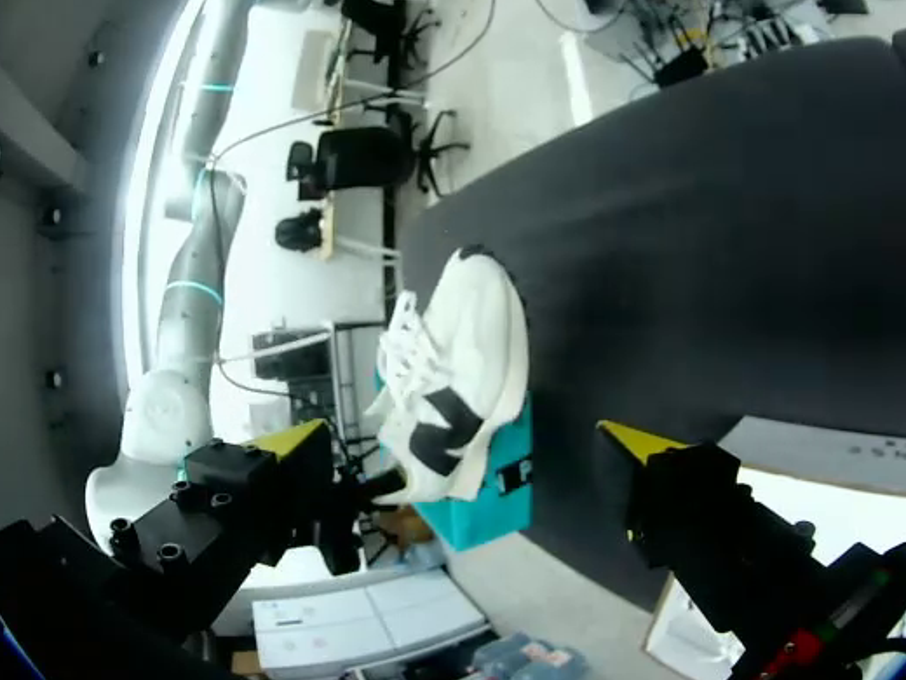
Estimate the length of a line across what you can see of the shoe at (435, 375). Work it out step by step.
True span: about 13.1 cm
Endpoints: (380, 375), (527, 375)
Apparent span = 527 - 380 = 147 px
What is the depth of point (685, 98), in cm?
32.3
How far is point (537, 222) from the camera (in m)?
0.568
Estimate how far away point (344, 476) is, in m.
0.332
